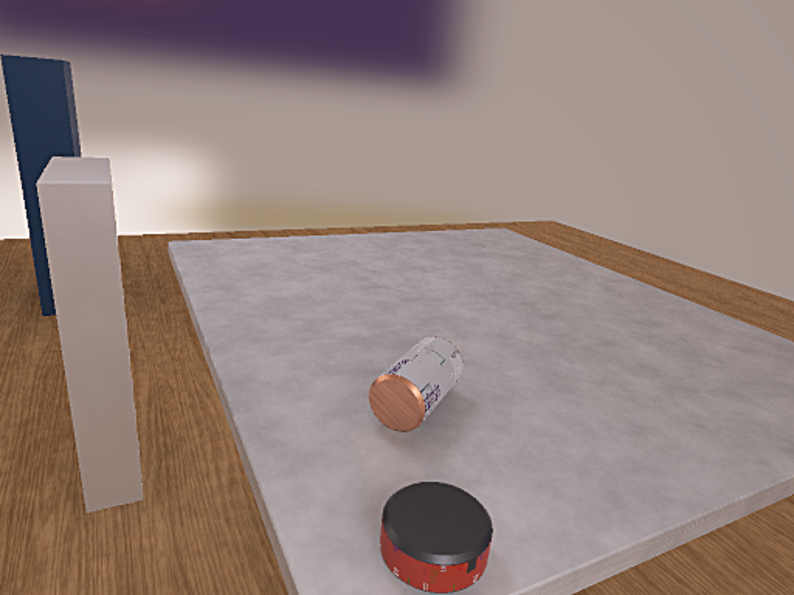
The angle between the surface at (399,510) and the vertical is 90°.
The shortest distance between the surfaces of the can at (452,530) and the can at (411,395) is 10.0 cm.
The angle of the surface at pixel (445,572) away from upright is 1°.
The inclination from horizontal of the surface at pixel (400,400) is 90°.
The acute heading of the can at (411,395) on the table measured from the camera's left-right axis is 64°.
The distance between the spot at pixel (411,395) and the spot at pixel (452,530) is 16.5 cm.
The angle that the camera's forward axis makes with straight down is 70°.
